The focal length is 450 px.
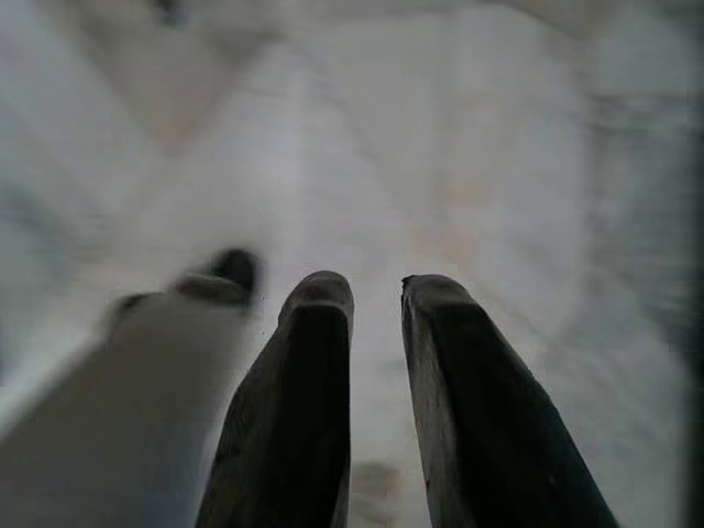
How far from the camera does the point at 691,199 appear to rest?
2.808 feet

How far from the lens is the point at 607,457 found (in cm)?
86.9

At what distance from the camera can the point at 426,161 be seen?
0.648m

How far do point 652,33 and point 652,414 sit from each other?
73.9 cm

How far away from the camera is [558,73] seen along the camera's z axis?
806 millimetres

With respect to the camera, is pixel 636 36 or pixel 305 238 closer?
pixel 305 238

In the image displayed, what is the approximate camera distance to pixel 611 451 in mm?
869

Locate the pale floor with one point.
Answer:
[462, 132]

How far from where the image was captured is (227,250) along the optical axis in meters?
0.619

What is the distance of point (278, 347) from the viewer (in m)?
0.067

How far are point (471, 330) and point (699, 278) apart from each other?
3.412ft

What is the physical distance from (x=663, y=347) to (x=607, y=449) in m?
0.230

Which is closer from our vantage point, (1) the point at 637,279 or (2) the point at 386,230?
(2) the point at 386,230

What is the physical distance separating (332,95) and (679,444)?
0.954m

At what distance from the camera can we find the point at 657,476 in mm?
879

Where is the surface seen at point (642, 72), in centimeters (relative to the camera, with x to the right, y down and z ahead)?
(55.0, -34.5, 84.0)

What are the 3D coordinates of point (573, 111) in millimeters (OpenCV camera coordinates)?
(406, -261, 812)
